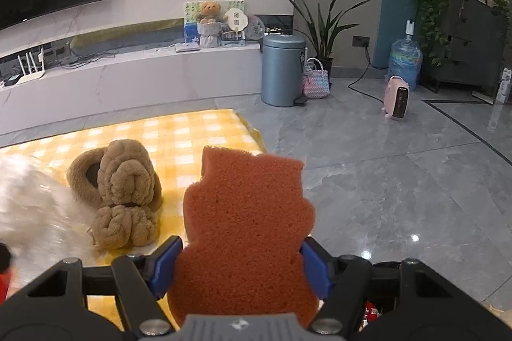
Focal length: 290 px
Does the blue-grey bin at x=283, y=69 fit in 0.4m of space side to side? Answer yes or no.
yes
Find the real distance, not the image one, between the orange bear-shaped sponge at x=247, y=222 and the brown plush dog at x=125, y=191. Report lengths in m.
approximately 0.213m
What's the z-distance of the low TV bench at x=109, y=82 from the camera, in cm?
approximately 150.4cm
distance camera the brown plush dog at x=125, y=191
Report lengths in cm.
approximately 29.4cm
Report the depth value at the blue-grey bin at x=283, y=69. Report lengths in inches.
approximately 59.3in
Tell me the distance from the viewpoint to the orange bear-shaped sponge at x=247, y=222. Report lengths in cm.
approximately 12.3cm
